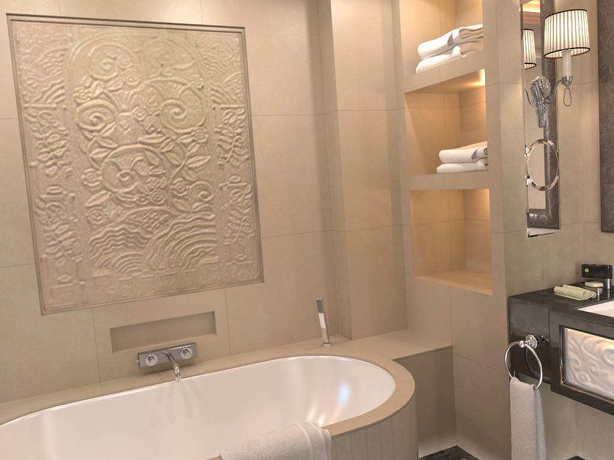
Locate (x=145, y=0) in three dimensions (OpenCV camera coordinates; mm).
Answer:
(-762, -1084, 2507)

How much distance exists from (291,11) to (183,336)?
1.79 m

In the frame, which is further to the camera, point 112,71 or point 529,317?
point 112,71

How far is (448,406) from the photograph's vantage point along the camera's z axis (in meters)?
2.72

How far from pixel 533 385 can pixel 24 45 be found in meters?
2.61

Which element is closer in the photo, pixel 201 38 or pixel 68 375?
pixel 68 375

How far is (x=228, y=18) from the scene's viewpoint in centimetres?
267

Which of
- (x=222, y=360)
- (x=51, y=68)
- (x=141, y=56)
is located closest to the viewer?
(x=51, y=68)

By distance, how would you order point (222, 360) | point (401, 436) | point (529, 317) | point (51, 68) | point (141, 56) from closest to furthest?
point (401, 436)
point (529, 317)
point (51, 68)
point (141, 56)
point (222, 360)

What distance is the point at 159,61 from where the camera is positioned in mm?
2575

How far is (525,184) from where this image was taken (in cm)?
235

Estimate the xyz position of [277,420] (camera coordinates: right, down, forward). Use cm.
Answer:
(-15, 94, 262)

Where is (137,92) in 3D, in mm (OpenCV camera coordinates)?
(-811, -657, 2538)

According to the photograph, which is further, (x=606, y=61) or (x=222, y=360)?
(x=222, y=360)

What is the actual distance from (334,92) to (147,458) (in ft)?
6.52

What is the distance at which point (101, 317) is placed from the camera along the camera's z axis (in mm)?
2501

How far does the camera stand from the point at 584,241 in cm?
252

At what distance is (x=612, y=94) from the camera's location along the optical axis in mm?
2282

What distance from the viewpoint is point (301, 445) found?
1.76 metres

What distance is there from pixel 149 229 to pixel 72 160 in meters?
0.47

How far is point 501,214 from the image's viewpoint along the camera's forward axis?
91.1 inches

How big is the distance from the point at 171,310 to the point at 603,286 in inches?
77.5

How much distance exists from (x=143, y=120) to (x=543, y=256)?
198 centimetres
